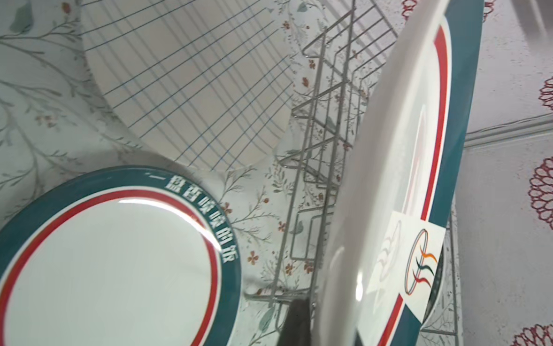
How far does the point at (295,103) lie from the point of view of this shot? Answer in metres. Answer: 0.465 metres.
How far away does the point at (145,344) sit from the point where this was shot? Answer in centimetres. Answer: 29.2 centimetres.
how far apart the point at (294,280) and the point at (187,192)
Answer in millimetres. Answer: 183 millimetres.
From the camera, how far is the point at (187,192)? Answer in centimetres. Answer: 32.0 centimetres.
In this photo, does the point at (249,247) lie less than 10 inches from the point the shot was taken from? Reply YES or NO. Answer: NO.
